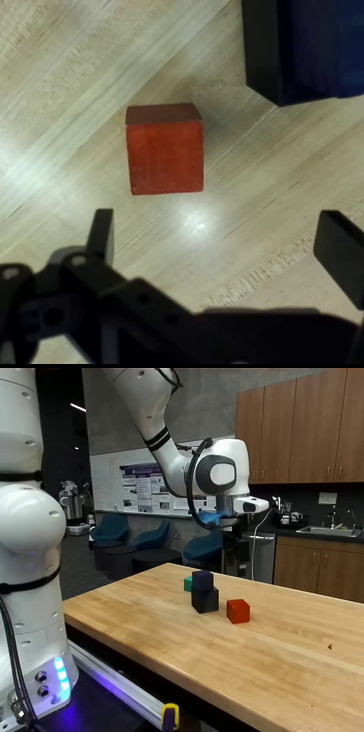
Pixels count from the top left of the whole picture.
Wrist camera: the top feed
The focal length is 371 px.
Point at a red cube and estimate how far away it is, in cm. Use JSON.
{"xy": [165, 158], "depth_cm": 24.0}
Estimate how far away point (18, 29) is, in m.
0.257
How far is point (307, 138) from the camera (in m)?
0.290
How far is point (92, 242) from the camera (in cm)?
12.7
